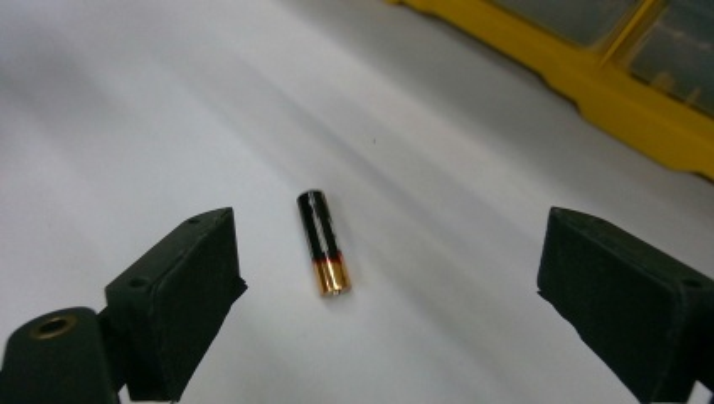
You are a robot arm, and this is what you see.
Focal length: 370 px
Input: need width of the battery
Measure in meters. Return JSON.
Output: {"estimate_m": 0.012}
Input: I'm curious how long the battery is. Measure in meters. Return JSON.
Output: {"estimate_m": 0.049}
